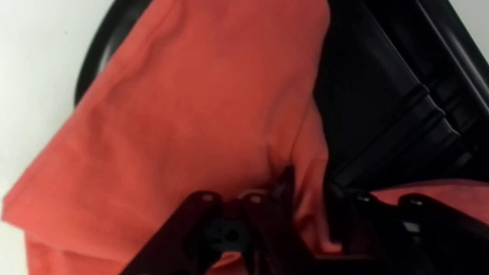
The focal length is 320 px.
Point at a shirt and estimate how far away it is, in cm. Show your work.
Position in the image: (202, 95)
Endpoints: (45, 147), (323, 136)
Size in the image = √((323 − 45)² + (147 − 136)²) = 278 px
True size ≈ 12.3 cm
Distance = focal length × true size / size in the image = 320 × 12.3 / 278 = 14.2 cm
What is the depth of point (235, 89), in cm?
14.1
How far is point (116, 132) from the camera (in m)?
0.142
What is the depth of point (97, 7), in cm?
14.3
